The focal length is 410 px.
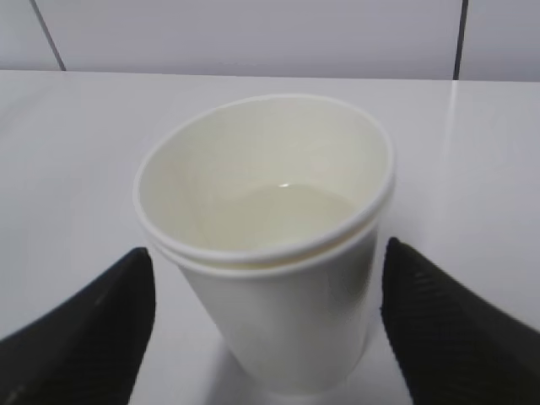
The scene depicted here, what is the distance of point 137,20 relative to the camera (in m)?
0.402

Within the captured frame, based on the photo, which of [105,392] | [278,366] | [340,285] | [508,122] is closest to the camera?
[105,392]

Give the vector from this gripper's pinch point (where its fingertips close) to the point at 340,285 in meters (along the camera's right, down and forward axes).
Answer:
(0.019, 0.001, -0.011)

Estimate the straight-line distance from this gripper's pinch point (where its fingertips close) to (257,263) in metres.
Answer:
0.028

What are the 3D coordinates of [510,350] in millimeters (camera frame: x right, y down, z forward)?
(41, 28, 71)

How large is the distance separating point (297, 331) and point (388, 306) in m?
0.026

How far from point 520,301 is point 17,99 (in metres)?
0.456

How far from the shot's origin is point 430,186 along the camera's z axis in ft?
0.736

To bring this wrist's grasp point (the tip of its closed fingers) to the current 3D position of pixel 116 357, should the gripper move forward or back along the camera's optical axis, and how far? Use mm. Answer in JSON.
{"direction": "back", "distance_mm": 28}

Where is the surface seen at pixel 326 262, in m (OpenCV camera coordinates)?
(0.013, 0.018, 0.101)

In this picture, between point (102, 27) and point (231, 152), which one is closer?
point (231, 152)

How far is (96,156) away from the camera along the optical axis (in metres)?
0.307

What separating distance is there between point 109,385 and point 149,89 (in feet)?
1.098

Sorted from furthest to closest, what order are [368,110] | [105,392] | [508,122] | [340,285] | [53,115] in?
[53,115] > [368,110] > [508,122] > [340,285] > [105,392]

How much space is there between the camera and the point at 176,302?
192mm

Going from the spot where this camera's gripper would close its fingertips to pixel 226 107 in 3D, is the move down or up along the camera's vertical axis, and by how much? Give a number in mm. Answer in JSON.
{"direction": "up", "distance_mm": 53}

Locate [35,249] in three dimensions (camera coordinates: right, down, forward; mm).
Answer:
(-134, 35, 237)

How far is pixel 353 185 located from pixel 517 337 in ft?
0.247

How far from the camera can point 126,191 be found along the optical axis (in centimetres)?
26.7

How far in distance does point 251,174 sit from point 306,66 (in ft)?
0.775

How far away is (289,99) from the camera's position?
14.3 centimetres

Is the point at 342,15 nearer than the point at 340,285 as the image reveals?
No

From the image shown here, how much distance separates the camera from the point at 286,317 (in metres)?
0.110

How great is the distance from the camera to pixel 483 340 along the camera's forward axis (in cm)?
7.4

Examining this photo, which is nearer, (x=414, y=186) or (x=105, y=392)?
(x=105, y=392)

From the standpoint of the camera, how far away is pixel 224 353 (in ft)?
0.552

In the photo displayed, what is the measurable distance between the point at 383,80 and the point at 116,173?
21.2 cm
